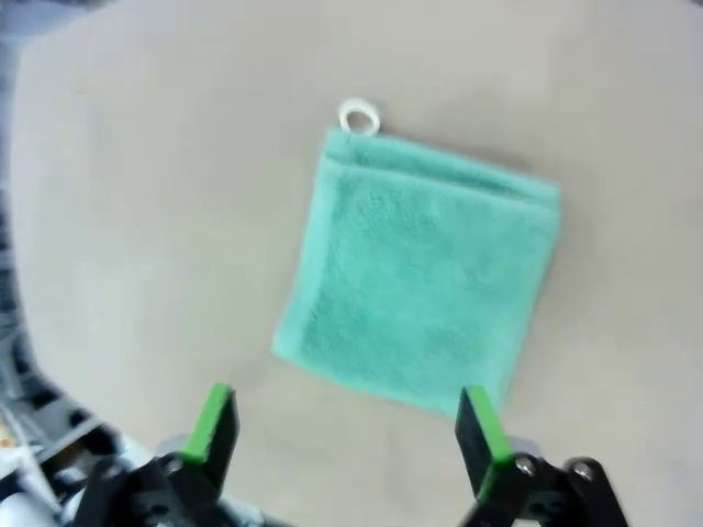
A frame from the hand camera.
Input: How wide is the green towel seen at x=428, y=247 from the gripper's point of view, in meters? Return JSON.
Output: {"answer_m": 0.163}
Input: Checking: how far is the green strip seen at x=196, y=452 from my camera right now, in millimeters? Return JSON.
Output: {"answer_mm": 94}
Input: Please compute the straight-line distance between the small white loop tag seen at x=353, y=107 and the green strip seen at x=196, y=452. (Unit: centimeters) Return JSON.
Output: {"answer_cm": 23.8}
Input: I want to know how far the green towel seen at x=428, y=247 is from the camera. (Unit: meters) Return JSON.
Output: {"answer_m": 0.251}
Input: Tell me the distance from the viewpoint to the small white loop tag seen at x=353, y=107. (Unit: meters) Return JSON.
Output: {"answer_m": 0.262}
